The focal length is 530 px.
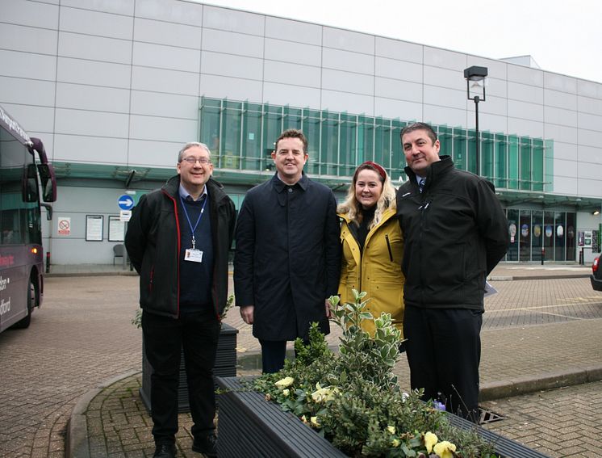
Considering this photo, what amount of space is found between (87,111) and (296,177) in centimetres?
2516

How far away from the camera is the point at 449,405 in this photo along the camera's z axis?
128 inches

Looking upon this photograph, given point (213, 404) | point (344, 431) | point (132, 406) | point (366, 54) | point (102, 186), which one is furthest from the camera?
point (366, 54)

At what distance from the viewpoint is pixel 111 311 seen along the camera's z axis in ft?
37.6

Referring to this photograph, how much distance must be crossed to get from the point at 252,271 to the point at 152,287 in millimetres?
695

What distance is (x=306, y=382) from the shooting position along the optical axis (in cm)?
263

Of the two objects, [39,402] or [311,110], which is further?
[311,110]

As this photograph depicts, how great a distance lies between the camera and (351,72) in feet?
104

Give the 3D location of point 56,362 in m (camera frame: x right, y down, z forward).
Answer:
(-3.13, 1.70, 6.75)

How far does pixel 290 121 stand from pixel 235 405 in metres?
27.6

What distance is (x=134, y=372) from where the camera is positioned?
593cm

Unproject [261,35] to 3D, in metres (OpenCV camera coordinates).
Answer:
(-2.20, -10.84, 29.69)

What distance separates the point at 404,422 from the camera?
6.56ft

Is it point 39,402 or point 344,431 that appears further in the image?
point 39,402

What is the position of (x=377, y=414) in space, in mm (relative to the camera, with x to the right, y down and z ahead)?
(292, 710, 2020)

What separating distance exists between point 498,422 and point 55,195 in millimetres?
8923

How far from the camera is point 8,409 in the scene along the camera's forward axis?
16.0 feet

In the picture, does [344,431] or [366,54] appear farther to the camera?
[366,54]

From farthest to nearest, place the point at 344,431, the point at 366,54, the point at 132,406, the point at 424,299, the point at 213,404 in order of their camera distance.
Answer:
the point at 366,54 → the point at 132,406 → the point at 213,404 → the point at 424,299 → the point at 344,431

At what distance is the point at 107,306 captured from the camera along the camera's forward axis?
483 inches

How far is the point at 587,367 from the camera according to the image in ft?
19.7

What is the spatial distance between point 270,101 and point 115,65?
8.27m

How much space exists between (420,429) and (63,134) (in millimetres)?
26916
